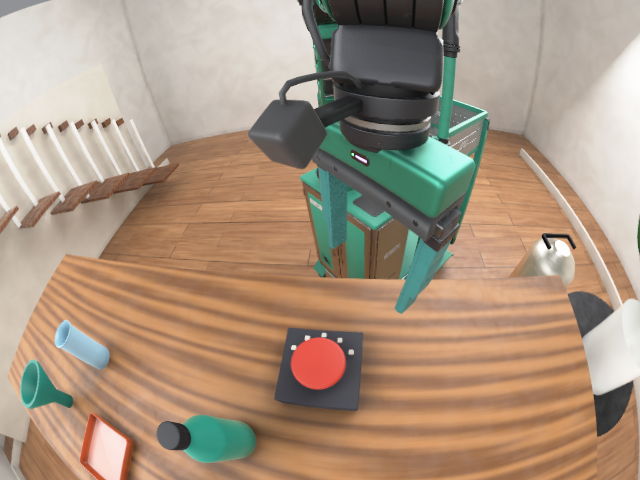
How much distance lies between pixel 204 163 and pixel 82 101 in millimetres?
1812

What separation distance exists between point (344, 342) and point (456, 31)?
2.322ft

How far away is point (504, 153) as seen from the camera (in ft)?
7.879

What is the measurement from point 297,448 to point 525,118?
446.0 centimetres

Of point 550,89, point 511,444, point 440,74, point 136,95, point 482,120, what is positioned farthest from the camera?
point 136,95

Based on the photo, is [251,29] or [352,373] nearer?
[352,373]

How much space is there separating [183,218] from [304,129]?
2.467 metres

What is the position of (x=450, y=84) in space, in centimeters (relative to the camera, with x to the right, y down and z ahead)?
(33.1, -39.5, 49.2)

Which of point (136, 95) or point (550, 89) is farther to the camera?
point (136, 95)

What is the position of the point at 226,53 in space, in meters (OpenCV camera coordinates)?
(-1.284, -2.562, 2.616)

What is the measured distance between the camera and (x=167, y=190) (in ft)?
8.633

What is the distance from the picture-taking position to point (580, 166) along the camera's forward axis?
166.5 centimetres

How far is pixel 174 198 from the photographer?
97.17 inches

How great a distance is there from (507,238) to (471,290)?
1607mm

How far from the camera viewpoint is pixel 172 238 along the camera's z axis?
6.566ft

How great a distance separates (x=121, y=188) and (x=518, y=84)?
5.179m

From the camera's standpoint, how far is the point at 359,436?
28.9 cm

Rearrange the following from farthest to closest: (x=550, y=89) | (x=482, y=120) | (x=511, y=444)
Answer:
(x=550, y=89)
(x=482, y=120)
(x=511, y=444)

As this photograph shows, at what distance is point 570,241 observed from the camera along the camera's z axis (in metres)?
0.807

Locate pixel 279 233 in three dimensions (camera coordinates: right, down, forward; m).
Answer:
(-0.304, -0.049, 1.869)

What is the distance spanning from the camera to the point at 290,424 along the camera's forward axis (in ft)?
1.024

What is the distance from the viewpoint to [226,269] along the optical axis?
66.45 inches
